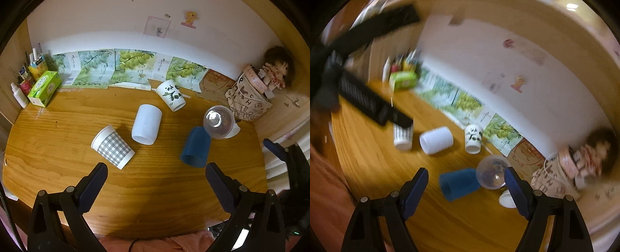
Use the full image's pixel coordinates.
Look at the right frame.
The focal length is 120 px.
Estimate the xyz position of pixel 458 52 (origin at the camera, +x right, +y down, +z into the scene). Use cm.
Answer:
(-3.9, -37.9, 44.7)

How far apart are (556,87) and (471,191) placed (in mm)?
438

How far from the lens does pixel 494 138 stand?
0.533m

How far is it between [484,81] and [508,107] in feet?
0.479

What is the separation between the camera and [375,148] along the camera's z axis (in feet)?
0.890

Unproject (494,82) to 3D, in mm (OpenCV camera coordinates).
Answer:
(110, -214, 432)

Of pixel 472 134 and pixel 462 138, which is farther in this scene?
pixel 462 138

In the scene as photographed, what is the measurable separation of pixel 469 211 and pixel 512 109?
38.7cm

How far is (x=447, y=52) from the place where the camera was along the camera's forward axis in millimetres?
468

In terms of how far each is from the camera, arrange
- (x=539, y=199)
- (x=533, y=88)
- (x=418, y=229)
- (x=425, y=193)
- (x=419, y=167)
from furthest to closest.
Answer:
(x=533, y=88) → (x=419, y=167) → (x=425, y=193) → (x=418, y=229) → (x=539, y=199)

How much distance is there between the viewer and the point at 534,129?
1.374 feet

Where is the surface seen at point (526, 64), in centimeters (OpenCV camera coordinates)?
(21.5, -26.0, 33.3)

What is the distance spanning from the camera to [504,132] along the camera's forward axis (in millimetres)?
498

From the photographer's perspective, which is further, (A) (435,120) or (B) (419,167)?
(A) (435,120)

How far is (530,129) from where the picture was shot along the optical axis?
0.430 m

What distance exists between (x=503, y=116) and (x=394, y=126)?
0.401 m

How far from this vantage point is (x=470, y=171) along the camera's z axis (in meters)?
0.310

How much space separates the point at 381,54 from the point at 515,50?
0.649 meters

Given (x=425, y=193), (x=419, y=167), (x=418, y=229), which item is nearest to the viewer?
(x=418, y=229)

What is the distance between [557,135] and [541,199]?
43.7cm

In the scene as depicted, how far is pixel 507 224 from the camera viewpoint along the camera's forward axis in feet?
0.904

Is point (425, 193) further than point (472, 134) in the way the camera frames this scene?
No

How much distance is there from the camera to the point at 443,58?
1.626ft
